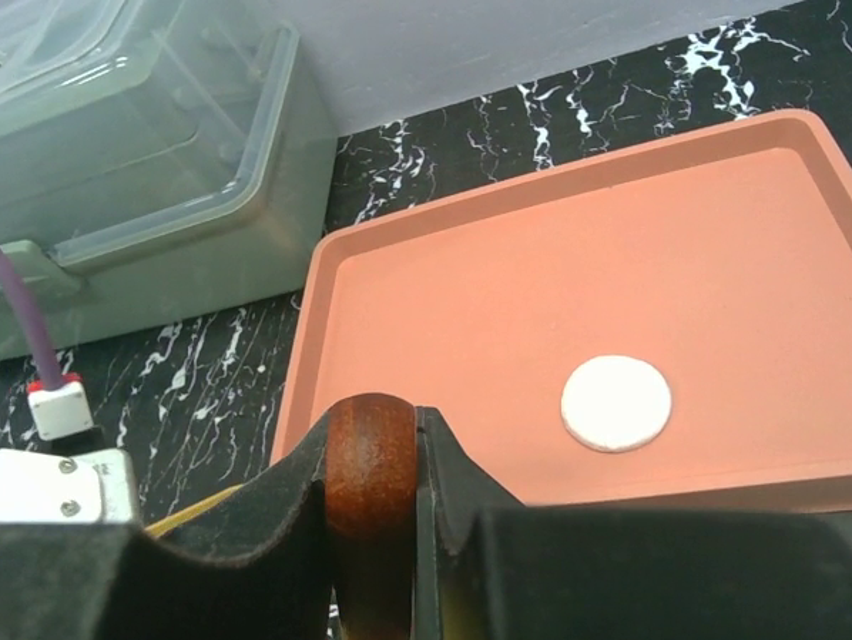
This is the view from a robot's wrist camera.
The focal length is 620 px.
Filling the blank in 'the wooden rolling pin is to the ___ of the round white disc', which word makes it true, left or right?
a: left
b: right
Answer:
a
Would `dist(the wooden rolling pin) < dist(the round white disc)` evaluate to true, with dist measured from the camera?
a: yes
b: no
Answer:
a
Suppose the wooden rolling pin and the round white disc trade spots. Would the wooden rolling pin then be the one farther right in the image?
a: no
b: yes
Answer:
b
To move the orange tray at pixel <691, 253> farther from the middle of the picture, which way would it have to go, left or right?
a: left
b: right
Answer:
b
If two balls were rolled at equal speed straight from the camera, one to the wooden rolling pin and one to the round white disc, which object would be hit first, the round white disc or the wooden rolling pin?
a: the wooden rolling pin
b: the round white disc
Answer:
a
